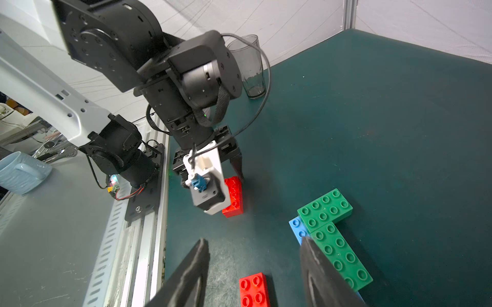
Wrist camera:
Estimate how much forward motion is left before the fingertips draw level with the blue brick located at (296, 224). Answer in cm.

11.8 cm.

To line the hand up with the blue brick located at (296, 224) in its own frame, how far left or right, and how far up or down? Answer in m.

Right 0.069 m and down 0.112 m.

